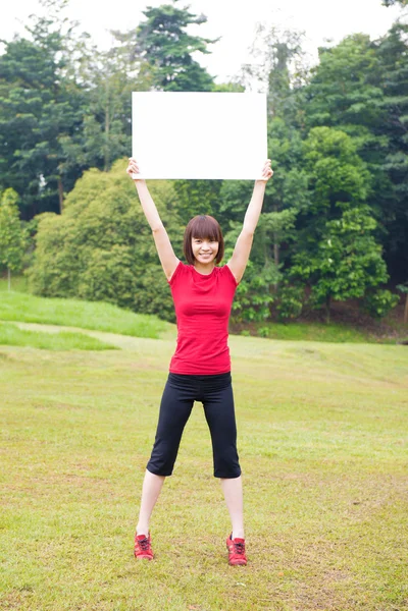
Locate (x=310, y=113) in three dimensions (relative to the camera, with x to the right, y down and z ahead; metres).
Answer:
(5.19, -9.37, 37.81)

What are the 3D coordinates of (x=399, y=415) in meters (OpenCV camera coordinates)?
(2.72, 1.54, 10.79)

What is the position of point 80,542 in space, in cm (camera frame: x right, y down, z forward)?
(-69, 131, 429)

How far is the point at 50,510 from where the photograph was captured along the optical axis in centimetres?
495

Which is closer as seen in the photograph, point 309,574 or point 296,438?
point 309,574

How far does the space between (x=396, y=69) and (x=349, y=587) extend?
35.6m

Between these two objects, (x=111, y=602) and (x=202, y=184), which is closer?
(x=111, y=602)

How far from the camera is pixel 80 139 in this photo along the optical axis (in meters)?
41.1

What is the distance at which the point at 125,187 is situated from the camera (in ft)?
108

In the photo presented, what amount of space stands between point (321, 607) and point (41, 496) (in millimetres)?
2464

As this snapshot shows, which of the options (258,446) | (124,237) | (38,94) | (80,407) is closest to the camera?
(258,446)

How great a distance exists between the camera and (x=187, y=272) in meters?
4.04

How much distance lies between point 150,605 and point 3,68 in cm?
4338

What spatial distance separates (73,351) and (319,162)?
2118 cm

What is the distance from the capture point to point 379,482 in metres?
6.30

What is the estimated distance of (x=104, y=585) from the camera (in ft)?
12.0

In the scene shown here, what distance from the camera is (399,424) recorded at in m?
10.1

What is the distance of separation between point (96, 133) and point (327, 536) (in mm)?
36655

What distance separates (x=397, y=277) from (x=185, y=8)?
18.2 meters

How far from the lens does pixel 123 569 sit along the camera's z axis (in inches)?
152

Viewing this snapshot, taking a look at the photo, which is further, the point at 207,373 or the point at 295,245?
the point at 295,245

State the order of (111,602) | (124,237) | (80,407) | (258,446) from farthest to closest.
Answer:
(124,237), (80,407), (258,446), (111,602)

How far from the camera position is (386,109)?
3597cm
